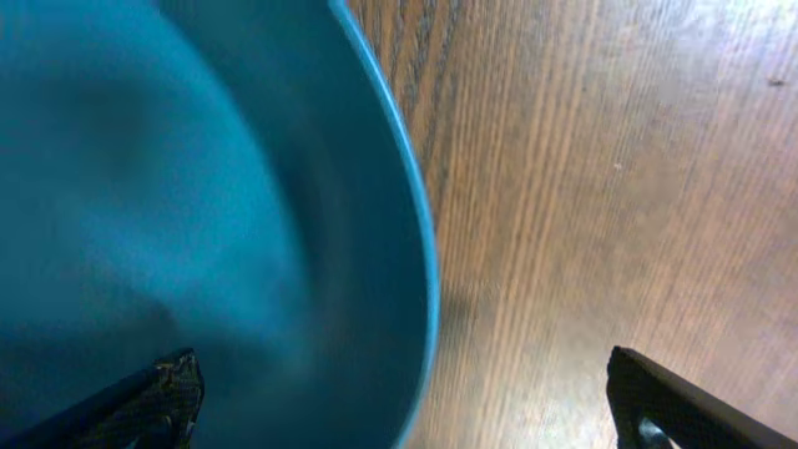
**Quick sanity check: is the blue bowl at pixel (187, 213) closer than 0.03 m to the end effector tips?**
No

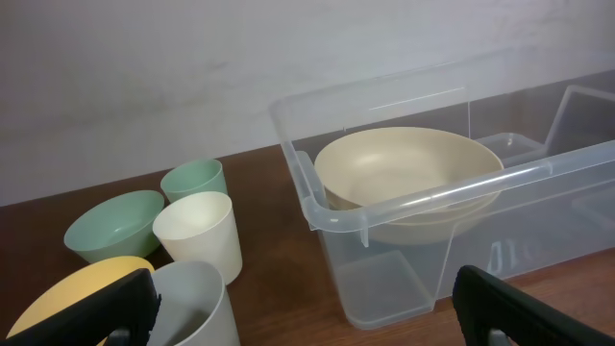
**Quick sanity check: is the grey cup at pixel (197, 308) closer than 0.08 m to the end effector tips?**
No

